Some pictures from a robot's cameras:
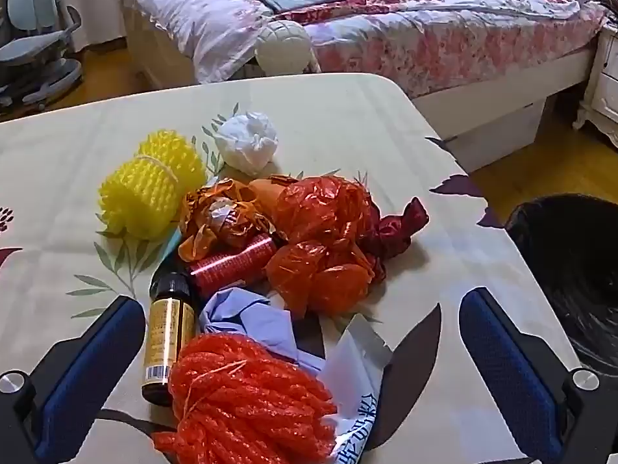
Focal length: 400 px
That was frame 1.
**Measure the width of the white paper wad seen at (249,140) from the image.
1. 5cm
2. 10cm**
1

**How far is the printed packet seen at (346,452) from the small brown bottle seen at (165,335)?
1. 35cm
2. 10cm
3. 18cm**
2

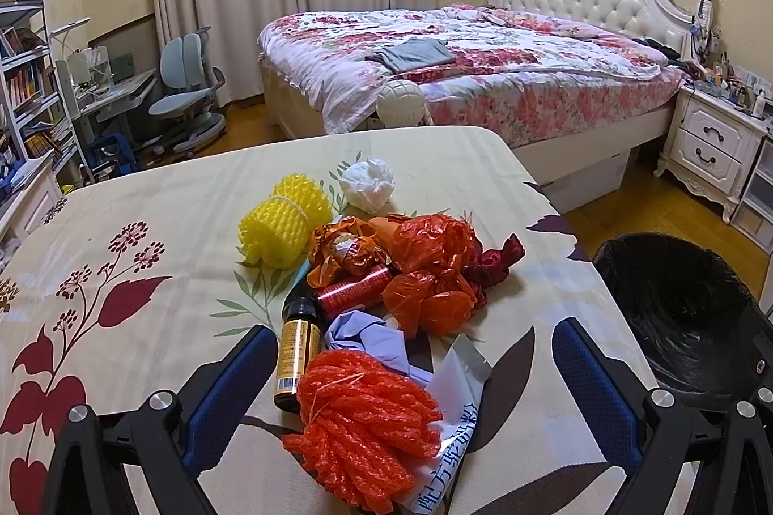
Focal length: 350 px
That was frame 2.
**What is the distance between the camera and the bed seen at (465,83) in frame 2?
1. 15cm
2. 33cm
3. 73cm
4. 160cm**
3

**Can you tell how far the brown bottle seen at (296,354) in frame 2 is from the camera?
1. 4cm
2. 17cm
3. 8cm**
2

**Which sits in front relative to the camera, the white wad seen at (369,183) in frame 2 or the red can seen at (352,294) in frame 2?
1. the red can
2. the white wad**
1

